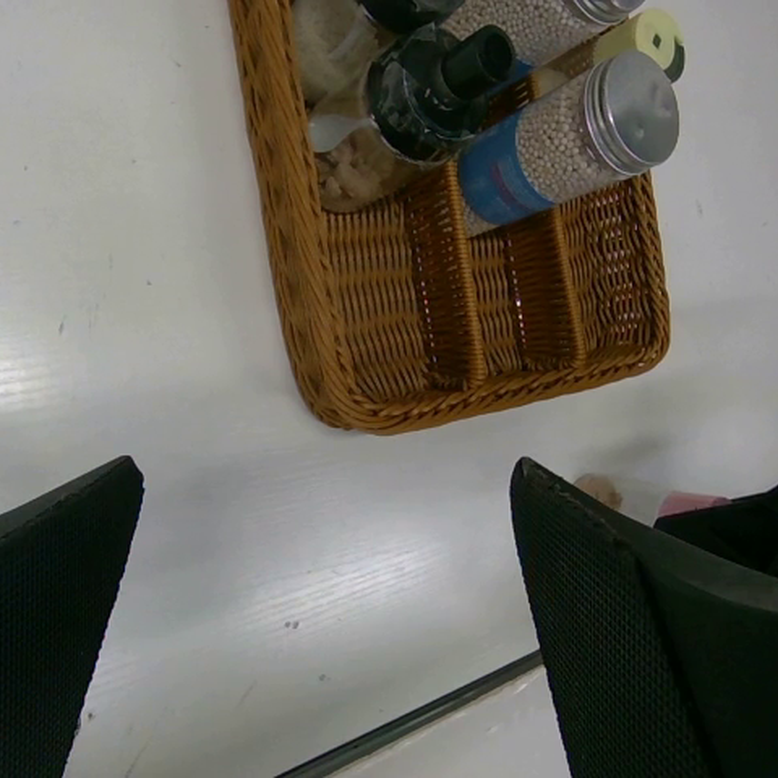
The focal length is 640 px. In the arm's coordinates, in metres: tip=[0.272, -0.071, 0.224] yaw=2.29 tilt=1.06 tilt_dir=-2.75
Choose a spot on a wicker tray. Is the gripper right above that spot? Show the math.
Wicker tray: pixel (417, 324)
Going straight down, the gripper lands at: (132, 458)
Gap right in the picture ≈ 0.178 m
Gap up in the picture ≈ 0.088 m
Picture right, in the arm's axes = (cos(yaw), sin(yaw)) = (cos(2.29), sin(2.29)) = (-0.659, 0.752)
Picture up, in the arm's axes = (-sin(yaw), cos(yaw)) = (-0.752, -0.659)
Move = gap right × picture right + gap up × picture up = 0.178 × (-0.659, 0.752) + 0.088 × (-0.752, -0.659) = (-0.183, 0.076) m
New position = tip + move = (0.272, -0.071) + (-0.183, 0.076) = (0.089, 0.005) m
Distance to move = √((-0.183)² + 0.076²) = 0.198 m
Lined up (within 0.02 m)? 0.198 ≥ 0.02, so no
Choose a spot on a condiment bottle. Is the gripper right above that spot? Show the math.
Condiment bottle: pixel (603, 128)
Going straight down, the gripper lands at: (132, 458)
Gap right in the picture ≈ 0.180 m
Gap up in the picture ≈ 0.157 m
Picture right, in the arm's axes = (cos(yaw), sin(yaw)) = (cos(2.29), sin(2.29)) = (-0.659, 0.752)
Picture up, in the arm's axes = (-sin(yaw), cos(yaw)) = (-0.752, -0.659)
Move = gap right × picture right + gap up × picture up = 0.180 × (-0.659, 0.752) + 0.157 × (-0.752, -0.659) = (-0.237, 0.032) m
New position = tip + move = (0.272, -0.071) + (-0.237, 0.032) = (0.035, -0.039) m
Distance to move = √((-0.237)² + 0.032²) = 0.239 m
Lined up (within 0.02 m)? 0.239 ≥ 0.02, so no
